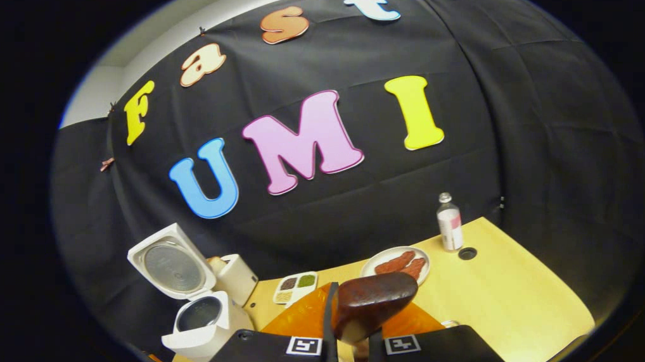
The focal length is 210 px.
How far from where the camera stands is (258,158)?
0.68 metres

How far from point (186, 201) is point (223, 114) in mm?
422

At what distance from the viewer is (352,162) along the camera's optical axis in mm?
666

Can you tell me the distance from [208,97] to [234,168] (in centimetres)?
34.9

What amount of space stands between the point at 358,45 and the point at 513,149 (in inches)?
29.97

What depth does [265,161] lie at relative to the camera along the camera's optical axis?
2.228 feet

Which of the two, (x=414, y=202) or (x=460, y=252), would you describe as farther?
(x=414, y=202)

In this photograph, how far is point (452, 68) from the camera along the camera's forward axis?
57.9 cm

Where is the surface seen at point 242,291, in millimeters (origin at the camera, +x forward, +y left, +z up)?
(586, 305, -434)

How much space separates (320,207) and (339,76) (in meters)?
0.53

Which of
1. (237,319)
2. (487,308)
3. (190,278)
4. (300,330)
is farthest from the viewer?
(190,278)

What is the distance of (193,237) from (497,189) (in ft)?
4.51

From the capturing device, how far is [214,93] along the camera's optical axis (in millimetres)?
639

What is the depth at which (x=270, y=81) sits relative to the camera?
2.067ft

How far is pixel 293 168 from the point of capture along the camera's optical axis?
0.68m

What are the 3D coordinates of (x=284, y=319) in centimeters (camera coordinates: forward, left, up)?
(8.0, 2.3, -8.0)

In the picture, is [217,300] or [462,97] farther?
[462,97]

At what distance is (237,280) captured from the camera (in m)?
0.60

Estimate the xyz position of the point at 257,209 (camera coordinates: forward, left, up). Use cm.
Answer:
(71.1, 23.9, -11.5)

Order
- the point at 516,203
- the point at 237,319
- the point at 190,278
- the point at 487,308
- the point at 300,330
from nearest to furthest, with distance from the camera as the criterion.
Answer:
the point at 300,330
the point at 487,308
the point at 237,319
the point at 190,278
the point at 516,203

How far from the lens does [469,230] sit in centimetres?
49.6

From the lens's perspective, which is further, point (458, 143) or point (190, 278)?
point (458, 143)

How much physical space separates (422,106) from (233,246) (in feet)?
3.11
